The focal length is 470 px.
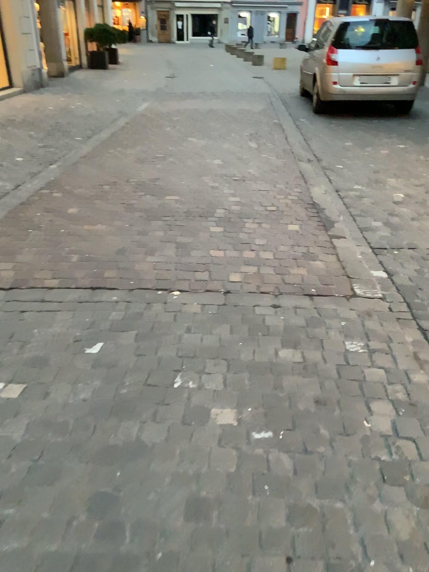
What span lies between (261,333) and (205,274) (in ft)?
2.30

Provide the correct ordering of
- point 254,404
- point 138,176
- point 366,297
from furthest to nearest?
point 138,176
point 366,297
point 254,404

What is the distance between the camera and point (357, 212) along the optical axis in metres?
4.07

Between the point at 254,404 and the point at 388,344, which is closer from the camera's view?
the point at 254,404

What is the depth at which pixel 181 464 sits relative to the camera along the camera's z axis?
1.60 metres

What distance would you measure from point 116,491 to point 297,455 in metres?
0.62

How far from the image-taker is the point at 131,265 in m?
3.03

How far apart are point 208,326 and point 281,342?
0.38m

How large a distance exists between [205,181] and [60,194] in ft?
4.69

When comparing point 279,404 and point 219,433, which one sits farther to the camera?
point 279,404

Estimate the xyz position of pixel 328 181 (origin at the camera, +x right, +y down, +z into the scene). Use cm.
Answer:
(119, -102, 491)

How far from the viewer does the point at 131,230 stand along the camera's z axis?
3609 millimetres

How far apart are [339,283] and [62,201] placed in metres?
2.74

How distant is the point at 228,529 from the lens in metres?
1.38

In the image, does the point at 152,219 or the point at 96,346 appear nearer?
the point at 96,346

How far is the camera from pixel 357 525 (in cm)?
142

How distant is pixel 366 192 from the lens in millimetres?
4602

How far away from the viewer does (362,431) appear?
5.78 ft

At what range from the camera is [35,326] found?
7.87 feet

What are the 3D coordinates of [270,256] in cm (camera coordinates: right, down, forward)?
(38, -15, 319)

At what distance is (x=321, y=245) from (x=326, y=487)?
2.10 m

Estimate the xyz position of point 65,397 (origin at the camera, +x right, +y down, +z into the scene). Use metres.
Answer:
(-0.59, 0.47, 1.90)

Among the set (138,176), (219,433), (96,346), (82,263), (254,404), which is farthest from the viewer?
(138,176)
